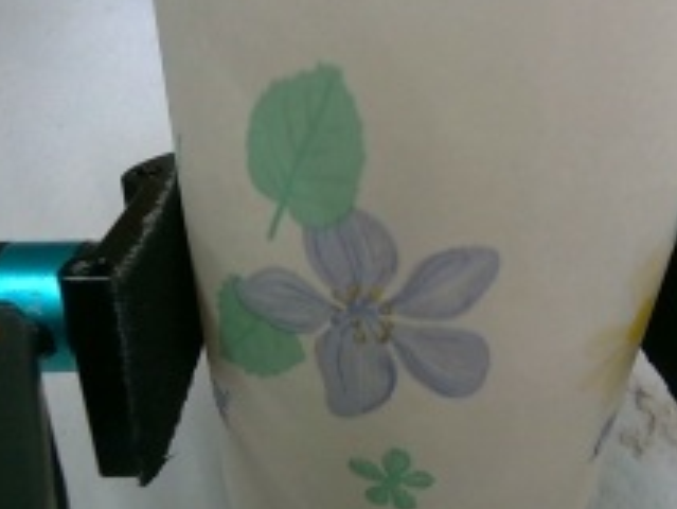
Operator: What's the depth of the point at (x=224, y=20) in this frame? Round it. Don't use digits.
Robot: Six centimetres
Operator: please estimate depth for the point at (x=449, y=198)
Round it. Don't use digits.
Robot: Six centimetres
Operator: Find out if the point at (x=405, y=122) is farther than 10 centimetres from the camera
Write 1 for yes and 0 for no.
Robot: 0
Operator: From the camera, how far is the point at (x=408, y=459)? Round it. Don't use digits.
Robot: Eight centimetres
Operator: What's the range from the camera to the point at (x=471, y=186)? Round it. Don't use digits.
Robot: Six centimetres
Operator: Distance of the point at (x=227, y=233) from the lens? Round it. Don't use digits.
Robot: Eight centimetres
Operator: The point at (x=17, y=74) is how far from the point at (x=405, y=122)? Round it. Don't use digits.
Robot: Eighteen centimetres
